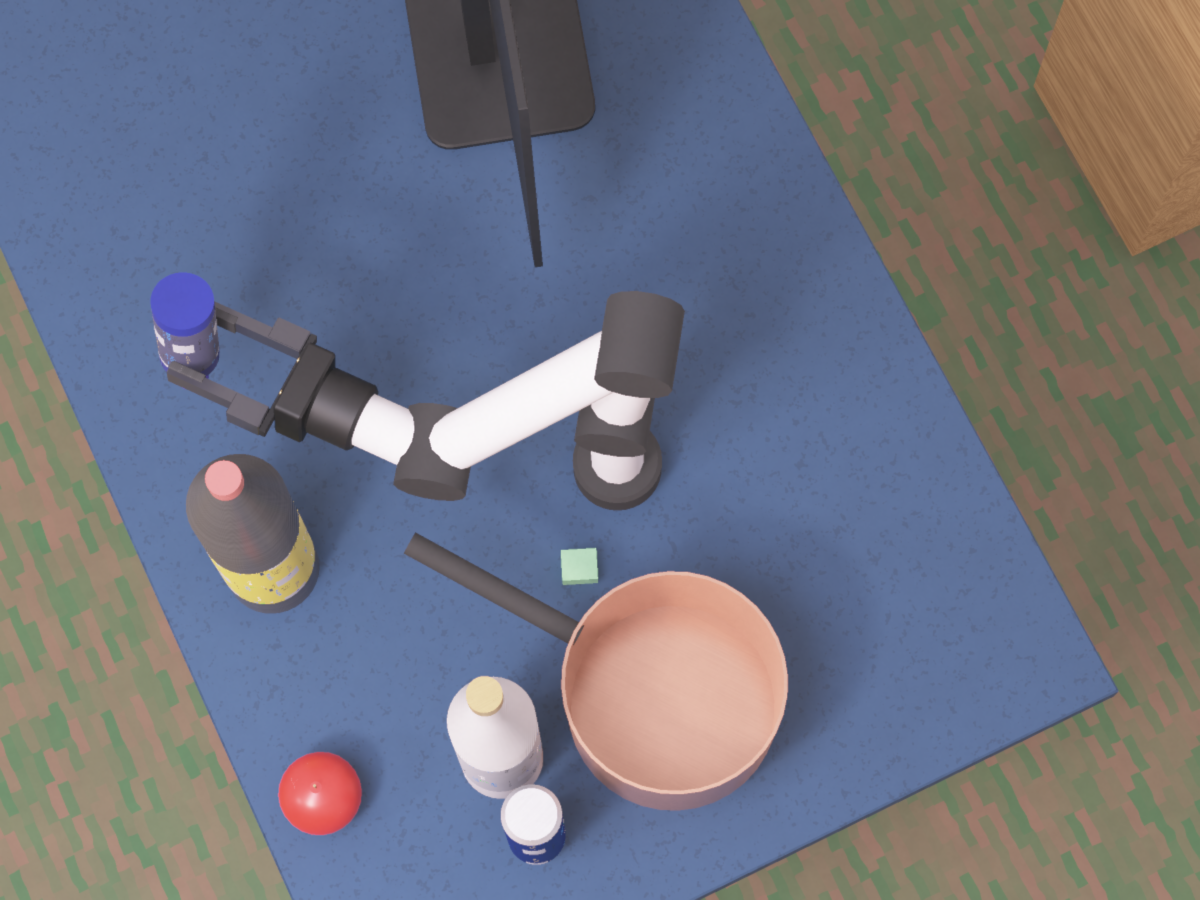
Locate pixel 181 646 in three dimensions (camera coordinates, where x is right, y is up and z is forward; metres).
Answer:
(-0.391, -0.183, 2.443)

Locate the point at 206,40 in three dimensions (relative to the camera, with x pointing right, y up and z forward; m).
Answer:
(-0.394, 0.410, 2.617)

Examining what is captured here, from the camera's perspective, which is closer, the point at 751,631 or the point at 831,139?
the point at 751,631

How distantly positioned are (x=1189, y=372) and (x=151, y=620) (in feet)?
4.632

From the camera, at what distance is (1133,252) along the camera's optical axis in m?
3.523

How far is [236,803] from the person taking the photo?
10.969ft

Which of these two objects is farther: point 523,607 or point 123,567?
point 123,567

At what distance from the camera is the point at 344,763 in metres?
2.359

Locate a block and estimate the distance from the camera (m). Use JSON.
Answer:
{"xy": [579, 566], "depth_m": 2.442}

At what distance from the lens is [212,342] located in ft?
7.489

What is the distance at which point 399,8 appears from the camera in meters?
2.625

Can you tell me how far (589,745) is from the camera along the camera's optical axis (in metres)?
2.408

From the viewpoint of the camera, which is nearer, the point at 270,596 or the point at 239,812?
the point at 270,596

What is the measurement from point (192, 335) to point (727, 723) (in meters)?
0.608

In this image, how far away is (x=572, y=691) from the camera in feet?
7.946

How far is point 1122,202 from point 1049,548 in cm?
47.3

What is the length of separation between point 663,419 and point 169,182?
0.543 m

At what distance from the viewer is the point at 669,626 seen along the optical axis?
243.8cm
